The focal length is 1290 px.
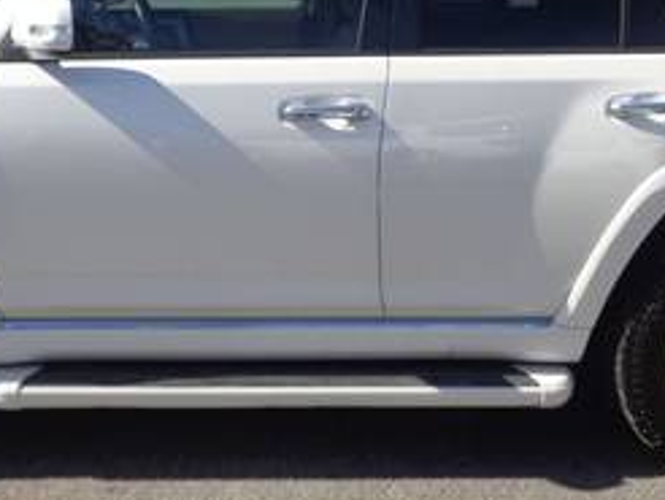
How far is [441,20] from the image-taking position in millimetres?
3823

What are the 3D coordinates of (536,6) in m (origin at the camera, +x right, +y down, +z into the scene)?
(0.62, -0.74, 3.88)

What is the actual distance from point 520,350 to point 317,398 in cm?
64

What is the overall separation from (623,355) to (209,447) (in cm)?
134

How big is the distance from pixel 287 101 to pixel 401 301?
0.69 metres

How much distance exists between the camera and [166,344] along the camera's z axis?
381cm

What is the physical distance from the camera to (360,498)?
3.89 m

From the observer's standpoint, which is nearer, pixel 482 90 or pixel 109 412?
pixel 482 90

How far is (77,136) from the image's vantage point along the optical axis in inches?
144

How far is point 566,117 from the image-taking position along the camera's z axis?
3.76 metres

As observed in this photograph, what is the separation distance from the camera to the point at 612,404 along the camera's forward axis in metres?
4.26

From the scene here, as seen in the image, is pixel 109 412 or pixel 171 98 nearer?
pixel 171 98

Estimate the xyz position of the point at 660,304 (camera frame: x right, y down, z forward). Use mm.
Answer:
(979, 157, 3907)

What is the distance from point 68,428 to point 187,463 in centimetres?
50

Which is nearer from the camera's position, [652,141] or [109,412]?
[652,141]

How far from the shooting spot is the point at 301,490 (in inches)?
155

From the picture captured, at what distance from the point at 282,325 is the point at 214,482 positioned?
0.53 meters

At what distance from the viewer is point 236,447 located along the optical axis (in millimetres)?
4229

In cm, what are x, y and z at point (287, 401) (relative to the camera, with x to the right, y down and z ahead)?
(-13, 43, 376)

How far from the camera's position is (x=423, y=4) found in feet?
12.6

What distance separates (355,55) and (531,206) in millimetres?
679
